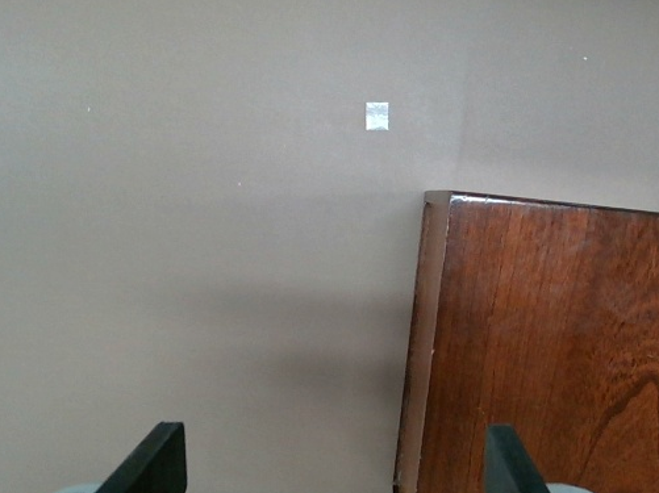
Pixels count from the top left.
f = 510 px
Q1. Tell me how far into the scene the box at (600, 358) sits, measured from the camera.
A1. 344 millimeters

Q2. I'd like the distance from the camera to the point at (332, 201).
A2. 560 millimeters

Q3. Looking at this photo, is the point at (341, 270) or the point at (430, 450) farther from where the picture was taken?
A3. the point at (341, 270)

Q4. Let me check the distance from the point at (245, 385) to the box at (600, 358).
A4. 385 millimeters

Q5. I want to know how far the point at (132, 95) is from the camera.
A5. 567 millimeters

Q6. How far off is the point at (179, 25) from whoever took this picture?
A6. 555 millimeters

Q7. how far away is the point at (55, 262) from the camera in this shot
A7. 595 millimeters

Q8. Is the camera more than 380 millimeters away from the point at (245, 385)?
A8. yes

